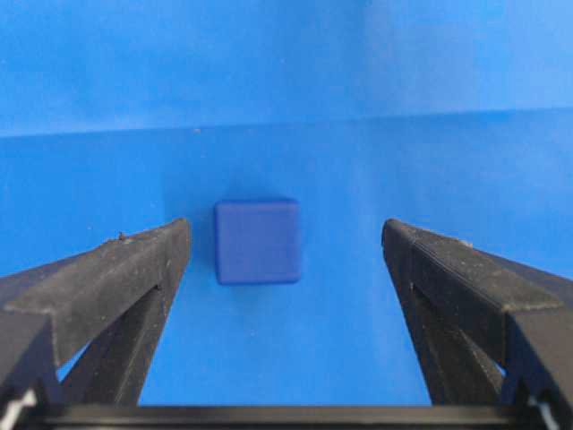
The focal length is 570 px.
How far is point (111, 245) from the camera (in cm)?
13.3
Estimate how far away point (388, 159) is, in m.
0.306
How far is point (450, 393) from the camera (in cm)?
12.1
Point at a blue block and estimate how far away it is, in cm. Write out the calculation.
Position in the image: (257, 240)
Edge pixels: (215, 242), (300, 240)
Span in pixels = √((300 − 215)² + (242 − 240)²) = 85 px
Physical span ≈ 4.0 cm
Depth = focal length × physical span / span in pixels = 570 × 4.0 / 85 = 26.8 cm
